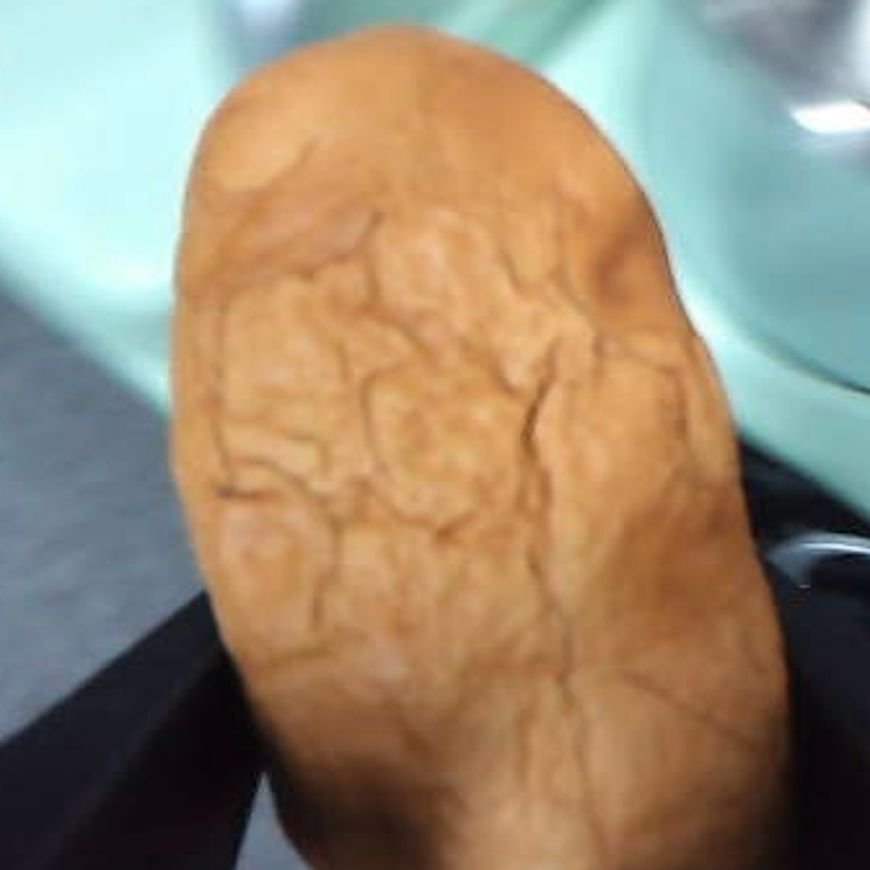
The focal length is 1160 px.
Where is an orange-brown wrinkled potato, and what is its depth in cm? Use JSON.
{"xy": [459, 457], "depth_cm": 9.4}
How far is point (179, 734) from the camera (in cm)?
9.0
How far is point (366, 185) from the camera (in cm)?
10.4
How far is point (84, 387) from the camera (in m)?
0.325
